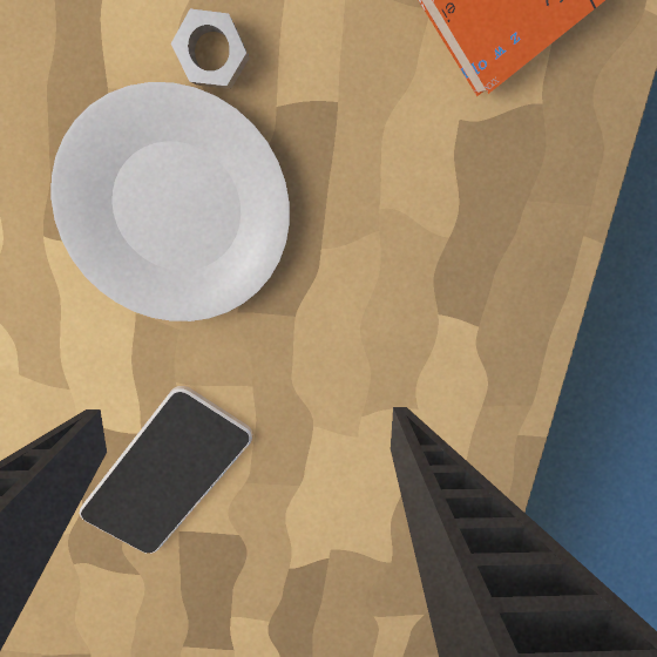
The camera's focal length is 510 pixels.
- How far is the phone at (166, 471) from me, looking through this camera, in cm?
- Looks like 41.7 centimeters.
- What distance is there between the phone at (166, 471) and the nut at (190, 39), in cm?
- The distance is about 31.6 centimeters.
- Could you estimate how far the nut at (190, 39) is from the camera, in cm?
- About 30.3 centimeters.
- So how far away from us is the plate at (170, 201) in this picture, in cm?
- Around 34.7 centimeters.
- Quick one: depth of the spot at pixel (591, 499), in cm?
- The depth is 68.5 centimeters.
